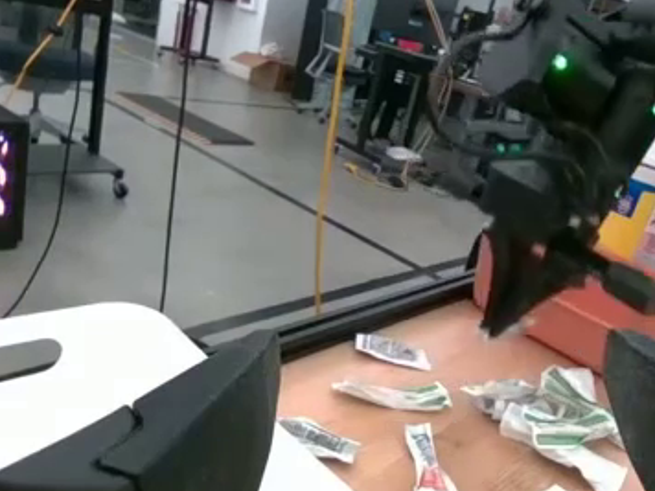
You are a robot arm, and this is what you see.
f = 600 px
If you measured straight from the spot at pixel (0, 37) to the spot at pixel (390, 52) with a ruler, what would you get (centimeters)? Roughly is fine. 246 centimeters
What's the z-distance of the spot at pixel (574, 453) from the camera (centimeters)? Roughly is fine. 37 centimeters
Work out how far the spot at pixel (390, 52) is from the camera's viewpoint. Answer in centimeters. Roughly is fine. 413 centimeters
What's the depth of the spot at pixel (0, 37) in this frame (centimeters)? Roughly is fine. 246 centimeters
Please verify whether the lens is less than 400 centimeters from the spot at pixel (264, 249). yes
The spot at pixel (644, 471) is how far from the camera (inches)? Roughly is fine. 3 inches
